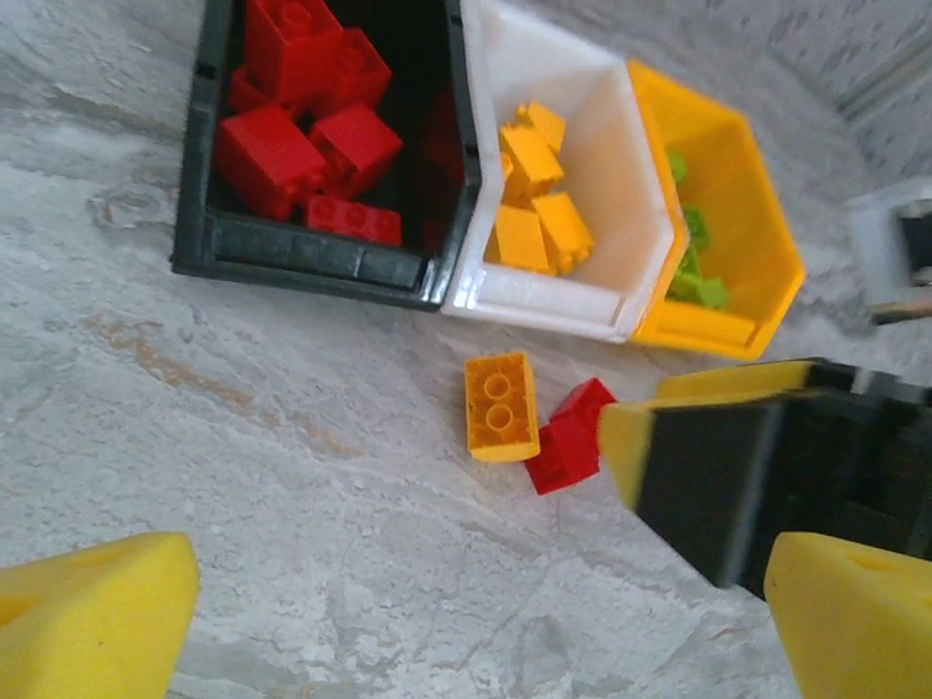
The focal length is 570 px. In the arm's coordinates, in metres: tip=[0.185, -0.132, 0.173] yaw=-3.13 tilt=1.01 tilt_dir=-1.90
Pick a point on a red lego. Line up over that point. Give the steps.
Red lego: at (264, 153)
Going straight down, the gripper lands at: (281, 610)
Error right in the image ≈ -0.045 m
Error up in the image ≈ 0.189 m
Image right, in the arm's axes = (cos(yaw), sin(yaw)) = (cos(-3.13), sin(-3.13)) = (-1.000, -0.012)
Image up, in the arm's axes = (-sin(yaw), cos(yaw)) = (0.012, -1.000)
Move = error right × image right + error up × image up = -0.045 × (-1.000, -0.012) + 0.189 × (0.012, -1.000) = (0.047, -0.188) m
Target = tip + move = (0.185, -0.132) + (0.047, -0.188) = (0.232, -0.320) m
Length of the move = √(0.047² + (-0.188)²) = 0.194 m
Lined up to begin with (within 0.02 m)? 0.194 ≥ 0.02, so no
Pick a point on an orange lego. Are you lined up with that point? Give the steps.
Orange lego: at (503, 436)
Going straight down, the gripper lands at: (281, 610)
Error right in the image ≈ 0.090 m
Error up in the image ≈ 0.080 m
Image right, in the arm's axes = (cos(yaw), sin(yaw)) = (cos(-3.13), sin(-3.13)) = (-1.000, -0.012)
Image up, in the arm's axes = (-sin(yaw), cos(yaw)) = (0.012, -1.000)
Move = error right × image right + error up × image up = 0.090 × (-1.000, -0.012) + 0.080 × (0.012, -1.000) = (-0.089, -0.081) m
Target = tip + move = (0.185, -0.132) + (-0.089, -0.081) = (0.096, -0.213) m
Length of the move = √((-0.089)² + (-0.081)²) = 0.120 m
Lined up (within 0.02 m)? 0.120 ≥ 0.02, so no
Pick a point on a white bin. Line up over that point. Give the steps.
White bin: at (522, 58)
Going straight down, the gripper lands at: (281, 610)
Error right in the image ≈ 0.085 m
Error up in the image ≈ 0.309 m
Image right, in the arm's axes = (cos(yaw), sin(yaw)) = (cos(-3.13), sin(-3.13)) = (-1.000, -0.012)
Image up, in the arm's axes = (-sin(yaw), cos(yaw)) = (0.012, -1.000)
Move = error right × image right + error up × image up = 0.085 × (-1.000, -0.012) + 0.309 × (0.012, -1.000) = (-0.081, -0.310) m
Target = tip + move = (0.185, -0.132) + (-0.081, -0.310) = (0.104, -0.442) m
Length of the move = √((-0.081)² + (-0.310)²) = 0.320 m
Lined up to begin with (within 0.02 m)? 0.320 ≥ 0.02, so no
